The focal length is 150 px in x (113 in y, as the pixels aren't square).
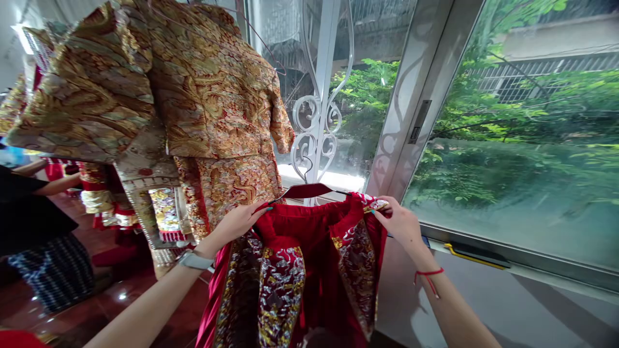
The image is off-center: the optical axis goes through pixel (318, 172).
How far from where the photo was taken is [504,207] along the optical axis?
531mm

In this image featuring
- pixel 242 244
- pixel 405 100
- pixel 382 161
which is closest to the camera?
pixel 242 244

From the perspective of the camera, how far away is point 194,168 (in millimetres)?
453

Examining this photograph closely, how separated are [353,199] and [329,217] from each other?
3.88 inches

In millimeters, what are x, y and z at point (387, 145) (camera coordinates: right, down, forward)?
(265, -139, 595)

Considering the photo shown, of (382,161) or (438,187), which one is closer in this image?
(382,161)

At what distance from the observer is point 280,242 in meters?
0.371

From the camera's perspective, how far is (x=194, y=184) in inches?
18.74

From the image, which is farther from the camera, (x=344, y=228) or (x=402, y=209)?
(x=344, y=228)

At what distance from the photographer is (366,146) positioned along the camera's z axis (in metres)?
0.649

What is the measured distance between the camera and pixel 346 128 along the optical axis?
3.854m

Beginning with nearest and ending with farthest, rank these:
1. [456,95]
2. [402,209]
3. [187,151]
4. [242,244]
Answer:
[402,209]
[242,244]
[187,151]
[456,95]

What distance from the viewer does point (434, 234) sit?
67.1 cm

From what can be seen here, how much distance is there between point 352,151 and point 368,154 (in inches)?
2.85

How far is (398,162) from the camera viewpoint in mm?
603

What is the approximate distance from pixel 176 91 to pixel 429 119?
0.710 m

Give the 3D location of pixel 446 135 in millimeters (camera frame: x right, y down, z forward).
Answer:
(2172, -833, 2628)

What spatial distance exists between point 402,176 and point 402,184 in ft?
0.152

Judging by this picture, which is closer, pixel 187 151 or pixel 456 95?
pixel 187 151

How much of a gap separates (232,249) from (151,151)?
1.351ft

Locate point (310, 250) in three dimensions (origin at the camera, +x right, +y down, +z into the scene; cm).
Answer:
(-2.1, 30.0, 44.7)

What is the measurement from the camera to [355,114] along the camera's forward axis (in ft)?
11.201

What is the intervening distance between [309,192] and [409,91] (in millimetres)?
536
